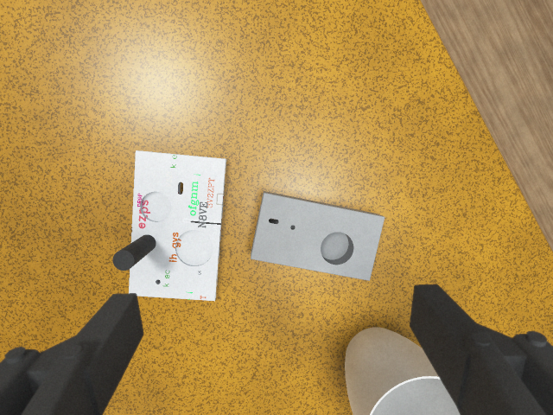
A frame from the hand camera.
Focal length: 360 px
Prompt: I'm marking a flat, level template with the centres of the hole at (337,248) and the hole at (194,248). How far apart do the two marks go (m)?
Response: 0.126

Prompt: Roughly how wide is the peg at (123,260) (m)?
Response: 0.015

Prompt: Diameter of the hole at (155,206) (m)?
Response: 0.027

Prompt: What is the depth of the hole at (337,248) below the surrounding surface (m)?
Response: 0.017

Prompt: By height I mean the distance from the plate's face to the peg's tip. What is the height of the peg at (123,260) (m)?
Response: 0.058

